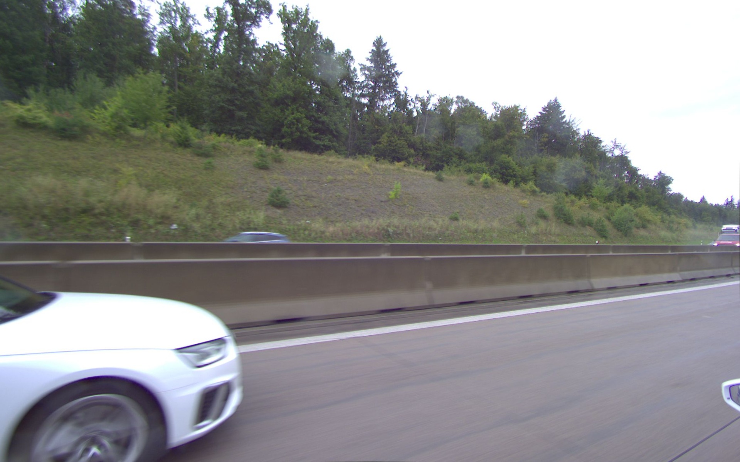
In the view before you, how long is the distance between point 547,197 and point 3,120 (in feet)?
226

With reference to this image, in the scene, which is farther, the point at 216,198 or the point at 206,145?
the point at 206,145

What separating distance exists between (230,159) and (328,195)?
9.96m

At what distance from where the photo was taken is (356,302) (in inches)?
276

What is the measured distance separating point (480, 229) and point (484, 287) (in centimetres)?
3561

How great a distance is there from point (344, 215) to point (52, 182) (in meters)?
21.0

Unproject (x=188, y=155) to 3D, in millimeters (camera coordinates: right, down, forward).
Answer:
(-16835, -6870, 34585)

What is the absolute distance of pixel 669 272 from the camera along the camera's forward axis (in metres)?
13.9

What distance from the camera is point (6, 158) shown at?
26.2m

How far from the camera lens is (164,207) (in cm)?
2731

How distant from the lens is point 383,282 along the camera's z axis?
290 inches

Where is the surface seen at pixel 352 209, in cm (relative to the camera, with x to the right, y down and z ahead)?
(-201, -229, 3674)

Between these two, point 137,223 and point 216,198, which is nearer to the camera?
point 137,223

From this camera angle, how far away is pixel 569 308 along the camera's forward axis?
7.93 metres

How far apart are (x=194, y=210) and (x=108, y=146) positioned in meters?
11.4

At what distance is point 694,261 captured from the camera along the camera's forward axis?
15374mm

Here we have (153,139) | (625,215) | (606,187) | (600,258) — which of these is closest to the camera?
(600,258)

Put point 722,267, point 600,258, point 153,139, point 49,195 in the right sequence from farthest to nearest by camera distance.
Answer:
1. point 153,139
2. point 49,195
3. point 722,267
4. point 600,258

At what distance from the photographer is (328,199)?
36.8 meters

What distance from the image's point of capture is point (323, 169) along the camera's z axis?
41.9m

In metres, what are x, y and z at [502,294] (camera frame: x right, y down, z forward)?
(3.09, 1.40, 9.02)

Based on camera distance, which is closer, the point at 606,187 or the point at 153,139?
the point at 153,139

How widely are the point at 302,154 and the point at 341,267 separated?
38614mm
